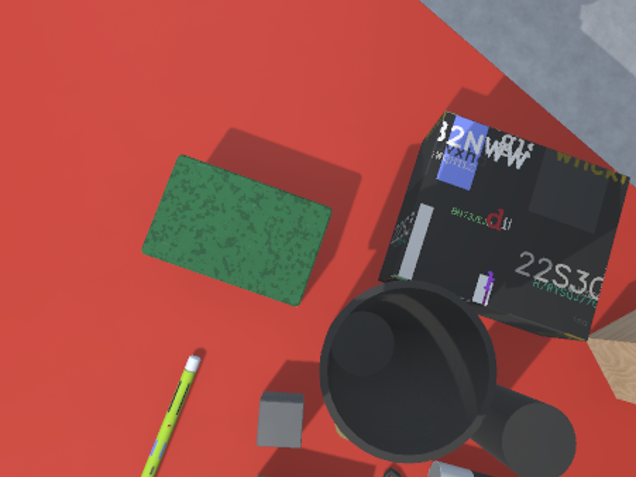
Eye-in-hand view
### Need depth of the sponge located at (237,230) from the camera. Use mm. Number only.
229

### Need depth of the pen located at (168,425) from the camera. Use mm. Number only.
239

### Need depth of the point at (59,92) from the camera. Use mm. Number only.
279

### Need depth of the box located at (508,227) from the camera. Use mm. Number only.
231

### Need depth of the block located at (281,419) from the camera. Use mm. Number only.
225

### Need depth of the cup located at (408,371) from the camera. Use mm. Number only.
221

